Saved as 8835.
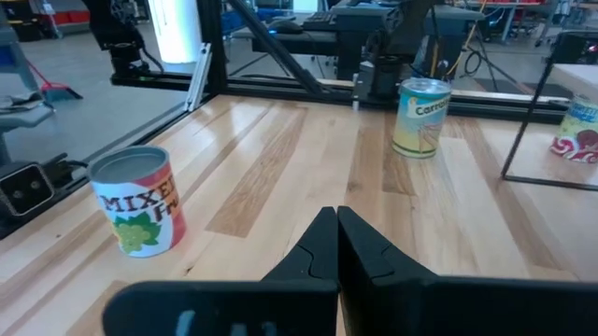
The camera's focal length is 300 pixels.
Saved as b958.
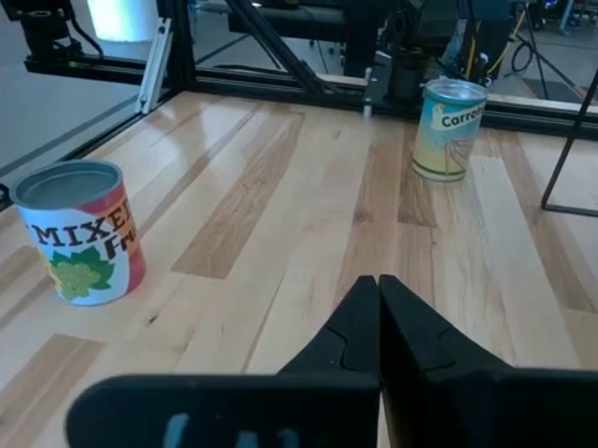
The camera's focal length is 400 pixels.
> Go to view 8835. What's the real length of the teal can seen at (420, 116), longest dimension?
The length of the teal can seen at (420, 116) is about 11.1 centimeters.
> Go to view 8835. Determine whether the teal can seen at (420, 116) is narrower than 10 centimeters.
Yes.
